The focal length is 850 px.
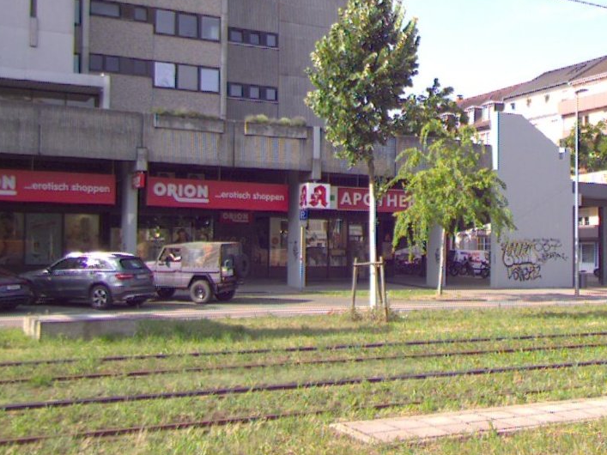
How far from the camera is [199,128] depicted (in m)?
34.2

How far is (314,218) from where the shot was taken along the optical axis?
53212 mm

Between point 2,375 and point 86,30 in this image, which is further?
point 86,30

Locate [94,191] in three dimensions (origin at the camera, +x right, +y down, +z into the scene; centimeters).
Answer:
(-793, -137, 3407)

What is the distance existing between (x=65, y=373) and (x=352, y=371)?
10.1 feet

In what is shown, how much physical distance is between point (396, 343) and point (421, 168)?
2157cm

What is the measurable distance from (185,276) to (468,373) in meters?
21.1

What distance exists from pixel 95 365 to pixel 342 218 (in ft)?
114

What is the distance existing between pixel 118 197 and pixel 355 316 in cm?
2071

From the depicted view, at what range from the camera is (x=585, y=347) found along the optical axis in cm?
1131

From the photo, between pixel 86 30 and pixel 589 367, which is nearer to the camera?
pixel 589 367

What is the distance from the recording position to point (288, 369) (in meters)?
9.27

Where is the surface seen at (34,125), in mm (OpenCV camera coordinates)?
(-9464, -3512, 31844)

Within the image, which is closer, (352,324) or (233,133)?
(352,324)

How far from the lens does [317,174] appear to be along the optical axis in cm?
4396

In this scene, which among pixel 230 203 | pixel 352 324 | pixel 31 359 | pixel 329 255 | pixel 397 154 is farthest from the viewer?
pixel 329 255

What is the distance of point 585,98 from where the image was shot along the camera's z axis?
72066mm

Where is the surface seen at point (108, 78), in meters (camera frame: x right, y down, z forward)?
(-9.95, -7.46, 45.76)

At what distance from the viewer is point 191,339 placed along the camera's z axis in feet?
41.2

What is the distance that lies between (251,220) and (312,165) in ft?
24.5

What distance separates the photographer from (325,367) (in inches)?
376

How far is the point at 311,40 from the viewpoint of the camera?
1708cm

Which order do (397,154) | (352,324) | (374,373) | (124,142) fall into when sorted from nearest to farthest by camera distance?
(374,373) → (352,324) → (124,142) → (397,154)
